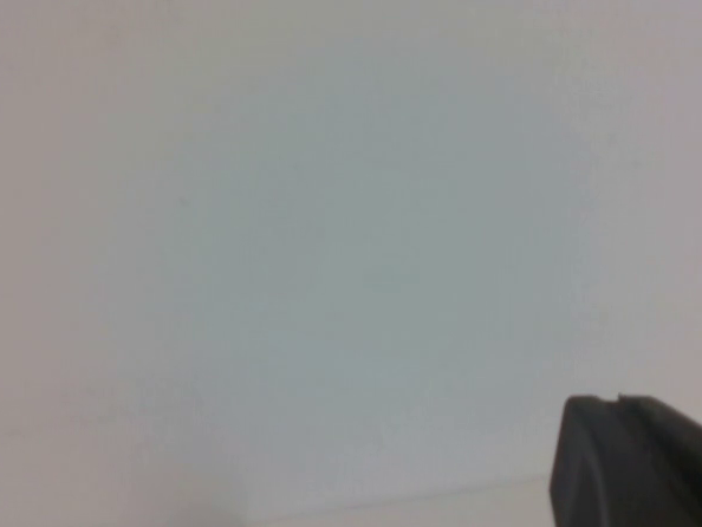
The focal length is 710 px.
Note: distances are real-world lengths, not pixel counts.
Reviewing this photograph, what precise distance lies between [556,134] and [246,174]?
22.4 centimetres

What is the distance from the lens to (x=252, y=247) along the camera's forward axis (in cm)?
54.1

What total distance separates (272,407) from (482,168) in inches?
9.77

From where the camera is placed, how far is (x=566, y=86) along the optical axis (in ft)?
1.633

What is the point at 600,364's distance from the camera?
21.82 inches

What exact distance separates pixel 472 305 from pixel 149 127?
272mm

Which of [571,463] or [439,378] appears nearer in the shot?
[571,463]

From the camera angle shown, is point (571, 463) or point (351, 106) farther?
point (351, 106)

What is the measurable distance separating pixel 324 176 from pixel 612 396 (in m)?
0.279

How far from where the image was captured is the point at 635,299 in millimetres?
543

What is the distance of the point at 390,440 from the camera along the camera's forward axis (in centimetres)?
57.2

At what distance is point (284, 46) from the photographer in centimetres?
49.1

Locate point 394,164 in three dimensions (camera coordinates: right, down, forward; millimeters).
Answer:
(31, -72, 524)

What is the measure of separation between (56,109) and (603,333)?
43.4 centimetres

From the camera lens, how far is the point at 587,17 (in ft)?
1.580

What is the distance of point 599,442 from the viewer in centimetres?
9.6

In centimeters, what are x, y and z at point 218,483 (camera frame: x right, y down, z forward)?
(-10.8, 17.9, 58.0)

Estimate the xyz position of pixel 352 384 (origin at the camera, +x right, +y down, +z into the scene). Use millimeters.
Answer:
(1, 96, 566)

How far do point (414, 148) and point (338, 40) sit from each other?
0.298ft

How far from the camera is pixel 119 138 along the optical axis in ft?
1.693

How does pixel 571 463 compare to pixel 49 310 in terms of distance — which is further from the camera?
pixel 49 310
